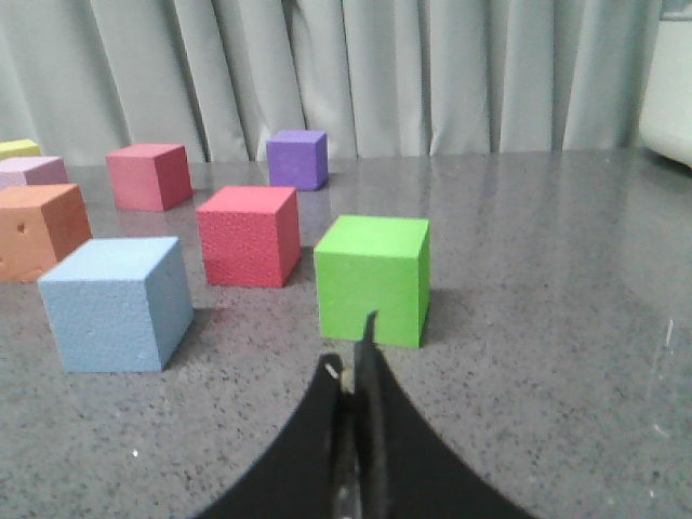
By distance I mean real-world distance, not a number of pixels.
the point at [686, 448] to the point at [176, 442] straight line	23.2 centimetres
the point at [257, 34] distance from viewpoint	70.2 centimetres
distance camera to the point at [661, 487]	21.9 centimetres
farther one between the point at [176, 442] and the point at [671, 311]	the point at [671, 311]
viewer distance to the point at [375, 240]	31.9 centimetres
camera-to-point at [686, 448] distance	23.7 centimetres
the point at [111, 278] range from camera	29.0 centimetres
est. distance the point at [661, 487] to the point at [671, 311]	15.9 centimetres
